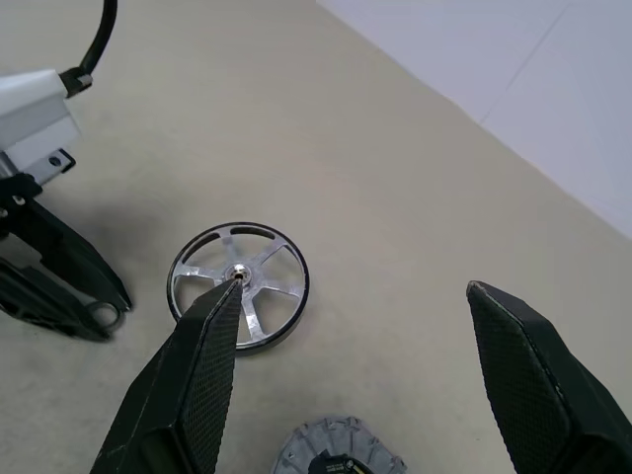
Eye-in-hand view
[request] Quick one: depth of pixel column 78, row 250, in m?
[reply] 0.198 m
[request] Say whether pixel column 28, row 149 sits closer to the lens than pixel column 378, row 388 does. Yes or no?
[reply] Yes
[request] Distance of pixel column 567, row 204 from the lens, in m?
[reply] 0.468 m
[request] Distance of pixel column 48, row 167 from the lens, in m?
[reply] 0.172 m
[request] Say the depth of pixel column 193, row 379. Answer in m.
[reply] 0.068 m
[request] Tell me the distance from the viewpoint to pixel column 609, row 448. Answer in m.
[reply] 0.058 m
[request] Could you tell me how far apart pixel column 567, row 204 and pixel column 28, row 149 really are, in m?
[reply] 0.528 m
